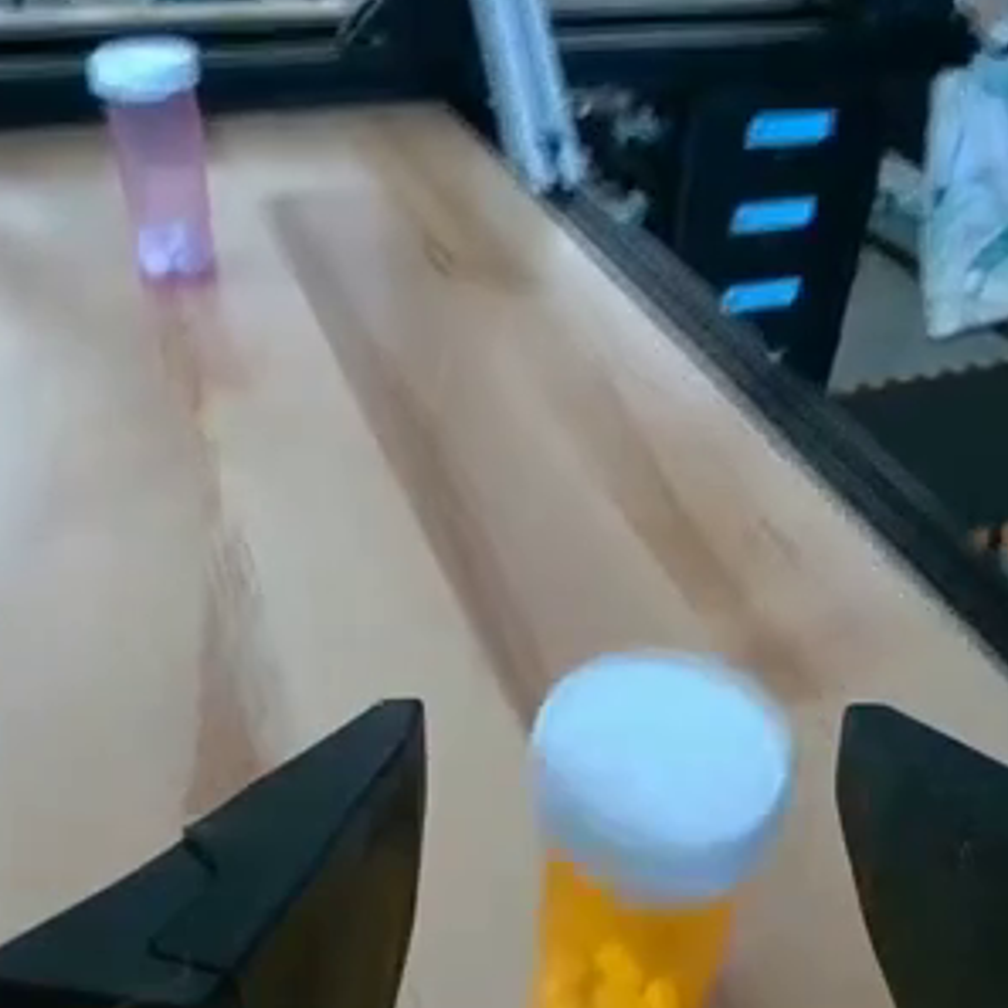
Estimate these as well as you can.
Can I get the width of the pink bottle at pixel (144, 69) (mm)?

24mm.

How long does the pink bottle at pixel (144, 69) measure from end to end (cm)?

6.5cm.

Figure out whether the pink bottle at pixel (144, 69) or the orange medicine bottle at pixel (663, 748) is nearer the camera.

The orange medicine bottle.

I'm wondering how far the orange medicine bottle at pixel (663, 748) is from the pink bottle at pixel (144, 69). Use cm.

25.9cm.

